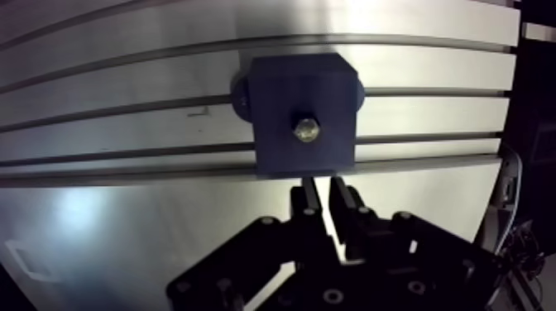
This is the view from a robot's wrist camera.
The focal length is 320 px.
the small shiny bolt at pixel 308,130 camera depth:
212 mm
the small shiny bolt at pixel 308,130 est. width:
16 mm
